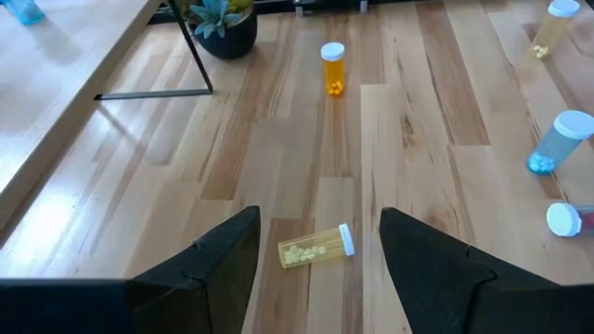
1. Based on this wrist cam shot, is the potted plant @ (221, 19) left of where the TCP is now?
yes
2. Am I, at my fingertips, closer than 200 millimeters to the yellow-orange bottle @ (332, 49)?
no
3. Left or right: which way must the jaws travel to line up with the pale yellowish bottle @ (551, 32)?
right
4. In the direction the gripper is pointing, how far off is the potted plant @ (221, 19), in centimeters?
approx. 34.1 centimeters
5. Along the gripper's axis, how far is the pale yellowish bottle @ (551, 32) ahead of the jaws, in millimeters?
approx. 297 millimeters
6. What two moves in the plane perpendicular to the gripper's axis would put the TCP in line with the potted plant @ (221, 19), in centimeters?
left: 11.4 centimeters and up: 10.8 centimeters
